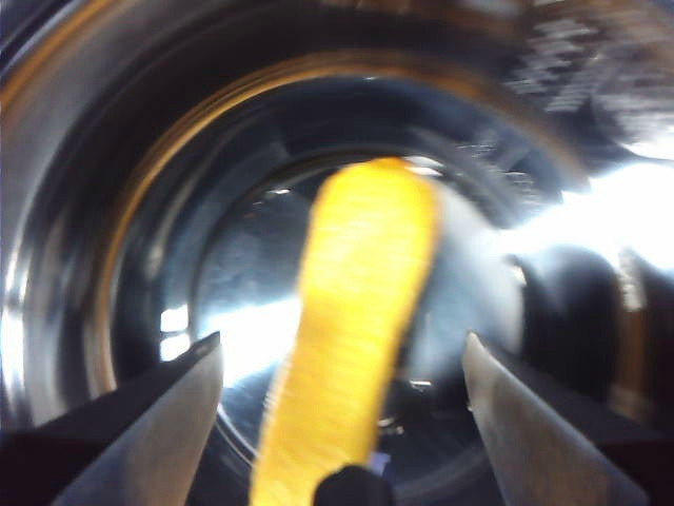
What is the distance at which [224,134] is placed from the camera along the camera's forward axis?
175 mm

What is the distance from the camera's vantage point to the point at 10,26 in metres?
0.13

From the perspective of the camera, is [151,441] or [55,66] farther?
[55,66]

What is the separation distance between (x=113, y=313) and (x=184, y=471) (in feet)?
0.29

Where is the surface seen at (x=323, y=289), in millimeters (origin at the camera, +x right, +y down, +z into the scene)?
(-6, 11, 136)

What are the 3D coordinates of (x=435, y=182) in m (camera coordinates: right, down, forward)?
(0.038, -0.029, 0.201)

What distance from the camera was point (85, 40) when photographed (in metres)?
0.14

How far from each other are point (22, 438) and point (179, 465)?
0.164 ft

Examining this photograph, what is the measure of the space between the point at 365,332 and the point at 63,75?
114mm

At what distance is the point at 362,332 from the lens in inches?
5.23

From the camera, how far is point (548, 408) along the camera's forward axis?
0.09 metres

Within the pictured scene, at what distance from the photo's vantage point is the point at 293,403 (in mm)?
136

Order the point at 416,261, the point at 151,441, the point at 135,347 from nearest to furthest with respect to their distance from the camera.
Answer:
the point at 151,441
the point at 416,261
the point at 135,347

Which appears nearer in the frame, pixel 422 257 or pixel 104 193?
pixel 422 257

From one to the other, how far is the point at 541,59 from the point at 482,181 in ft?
0.18

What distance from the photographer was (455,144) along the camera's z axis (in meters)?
0.19

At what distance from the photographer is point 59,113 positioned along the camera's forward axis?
0.14m

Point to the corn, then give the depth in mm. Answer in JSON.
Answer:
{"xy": [353, 328], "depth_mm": 134}
